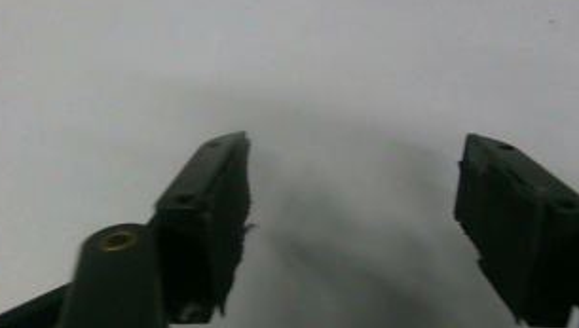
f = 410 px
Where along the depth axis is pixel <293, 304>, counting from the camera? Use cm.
Depth: 11.4 cm.
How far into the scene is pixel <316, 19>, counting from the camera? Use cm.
Depth: 15.8 cm.
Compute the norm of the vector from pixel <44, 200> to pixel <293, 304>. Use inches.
About 3.2 in, straight-line.
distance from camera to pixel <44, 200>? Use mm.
Approximately 131 mm.
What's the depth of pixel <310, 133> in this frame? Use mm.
Around 137 mm.
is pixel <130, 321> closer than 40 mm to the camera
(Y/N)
N
